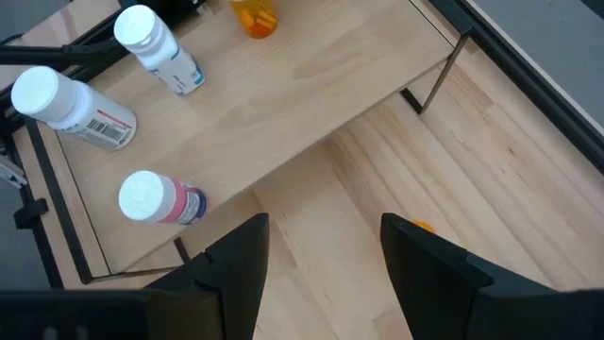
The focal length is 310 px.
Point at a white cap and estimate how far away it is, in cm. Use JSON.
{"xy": [42, 94], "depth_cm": 25.1}
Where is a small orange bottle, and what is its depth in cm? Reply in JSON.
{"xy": [262, 28], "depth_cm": 32.4}
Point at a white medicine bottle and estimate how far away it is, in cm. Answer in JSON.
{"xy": [143, 34], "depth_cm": 25.8}
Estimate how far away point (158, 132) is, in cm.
33.1
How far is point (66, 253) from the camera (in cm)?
48.4
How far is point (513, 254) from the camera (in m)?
0.376
